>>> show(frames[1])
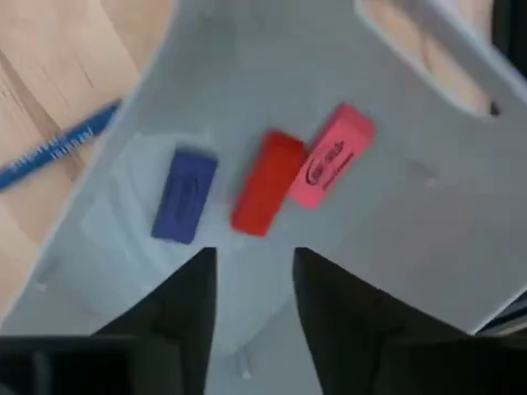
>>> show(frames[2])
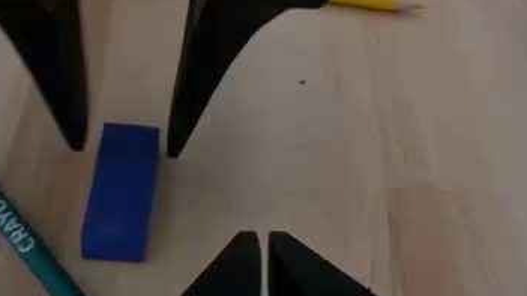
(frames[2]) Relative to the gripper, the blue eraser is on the left.
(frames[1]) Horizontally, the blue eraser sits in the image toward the left.
